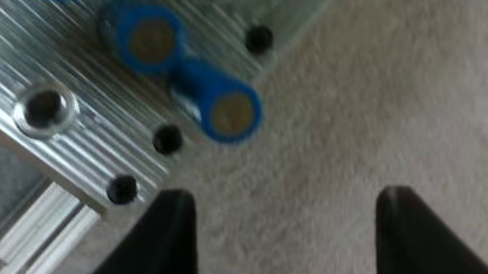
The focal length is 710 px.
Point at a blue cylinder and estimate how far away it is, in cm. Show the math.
Pixel: (227, 107)
Endpoints: (201, 126), (228, 76)
Apparent size = sqrt((228 - 201)^2 + (126 - 76)^2) = 57 px
Physical size ≈ 1.6 cm
Depth = focal length * physical size / apparent size = 710 * 1.6 / 57 = 19.9 cm
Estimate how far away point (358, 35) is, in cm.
31.8
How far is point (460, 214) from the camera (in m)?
0.347
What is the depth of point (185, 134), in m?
0.240
